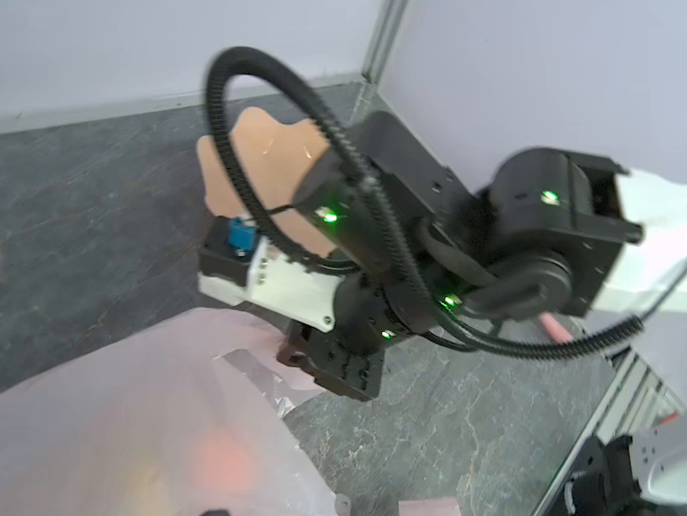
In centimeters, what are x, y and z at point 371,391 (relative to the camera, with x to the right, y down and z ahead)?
(2.3, 9.3, 30.6)

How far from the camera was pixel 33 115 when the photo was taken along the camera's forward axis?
0.602 metres

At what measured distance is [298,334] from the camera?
306 millimetres

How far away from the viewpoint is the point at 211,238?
11.56 inches

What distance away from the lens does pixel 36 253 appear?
50.4 centimetres

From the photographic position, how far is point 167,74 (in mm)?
680

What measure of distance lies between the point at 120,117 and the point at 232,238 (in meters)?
0.437

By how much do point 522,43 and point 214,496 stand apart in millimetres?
702

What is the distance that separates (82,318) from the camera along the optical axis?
0.476m

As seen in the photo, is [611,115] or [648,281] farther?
[611,115]

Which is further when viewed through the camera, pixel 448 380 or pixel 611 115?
pixel 611 115

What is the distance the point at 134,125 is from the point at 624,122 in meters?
0.682

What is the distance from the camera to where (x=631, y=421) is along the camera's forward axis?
1.890 feet

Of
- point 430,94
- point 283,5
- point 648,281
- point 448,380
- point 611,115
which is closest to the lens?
point 648,281

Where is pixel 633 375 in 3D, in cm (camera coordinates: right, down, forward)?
(50.3, 19.0, 63.4)

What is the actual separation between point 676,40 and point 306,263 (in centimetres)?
58.8

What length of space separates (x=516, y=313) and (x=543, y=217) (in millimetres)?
47

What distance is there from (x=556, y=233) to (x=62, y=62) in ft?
2.047

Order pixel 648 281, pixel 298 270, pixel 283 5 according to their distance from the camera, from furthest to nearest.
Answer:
pixel 283 5 → pixel 298 270 → pixel 648 281

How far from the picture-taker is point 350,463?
451 millimetres

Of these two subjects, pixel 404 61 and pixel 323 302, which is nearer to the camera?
pixel 323 302

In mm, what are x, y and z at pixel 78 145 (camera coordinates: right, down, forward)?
(-305, -122, 596)

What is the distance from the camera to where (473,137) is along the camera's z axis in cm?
76.7
